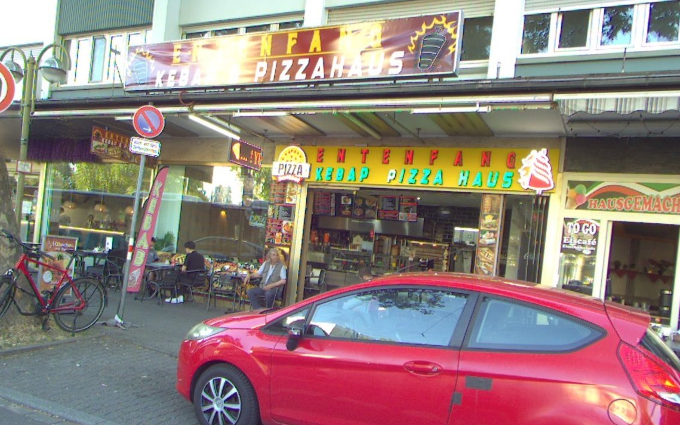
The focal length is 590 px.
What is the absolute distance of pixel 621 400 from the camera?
137 inches

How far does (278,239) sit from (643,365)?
27.0 feet

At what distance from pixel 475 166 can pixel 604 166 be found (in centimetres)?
182

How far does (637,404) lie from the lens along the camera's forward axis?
345 centimetres

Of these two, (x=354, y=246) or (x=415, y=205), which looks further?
(x=354, y=246)

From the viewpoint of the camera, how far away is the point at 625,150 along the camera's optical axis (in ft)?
29.1

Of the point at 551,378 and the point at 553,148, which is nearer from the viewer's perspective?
the point at 551,378

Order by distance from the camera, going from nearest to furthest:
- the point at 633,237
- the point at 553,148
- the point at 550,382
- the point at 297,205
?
the point at 550,382, the point at 553,148, the point at 297,205, the point at 633,237

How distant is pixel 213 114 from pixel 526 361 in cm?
715

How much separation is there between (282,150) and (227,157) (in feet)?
4.43

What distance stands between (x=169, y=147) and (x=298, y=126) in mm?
3568

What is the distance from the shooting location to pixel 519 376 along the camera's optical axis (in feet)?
12.0

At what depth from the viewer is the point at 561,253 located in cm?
909

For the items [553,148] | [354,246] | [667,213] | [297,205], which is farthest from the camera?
[354,246]

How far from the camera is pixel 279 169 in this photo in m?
11.2

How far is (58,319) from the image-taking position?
272 inches

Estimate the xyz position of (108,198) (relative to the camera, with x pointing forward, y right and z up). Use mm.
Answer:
(21204, -8561, 501)

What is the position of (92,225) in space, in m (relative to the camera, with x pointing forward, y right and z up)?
(18.98, -8.25, -0.39)

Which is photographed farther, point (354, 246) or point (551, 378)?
point (354, 246)

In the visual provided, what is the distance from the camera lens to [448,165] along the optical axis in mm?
9892

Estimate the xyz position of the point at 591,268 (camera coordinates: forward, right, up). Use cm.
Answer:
(891, 364, -80)

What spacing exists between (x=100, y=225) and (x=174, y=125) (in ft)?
28.0

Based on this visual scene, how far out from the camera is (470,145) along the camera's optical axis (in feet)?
32.2
